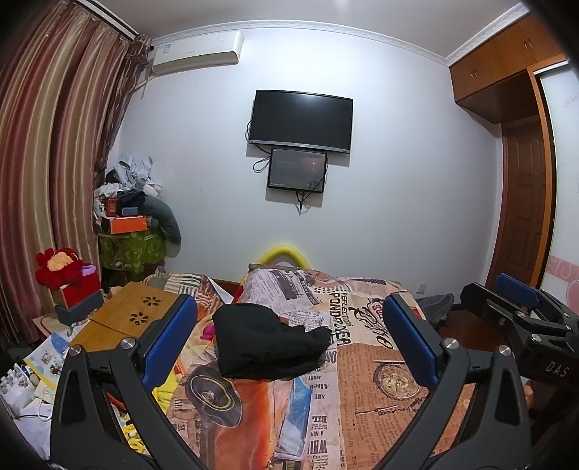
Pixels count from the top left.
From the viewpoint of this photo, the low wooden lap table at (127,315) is 0.604 m away.
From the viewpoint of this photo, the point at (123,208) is 1.180 m away.
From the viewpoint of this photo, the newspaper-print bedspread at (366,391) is 0.379 m away.
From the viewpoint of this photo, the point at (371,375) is 0.427 m away.
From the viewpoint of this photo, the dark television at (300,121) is 1.435 m away.
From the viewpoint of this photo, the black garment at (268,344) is 0.428 m away.
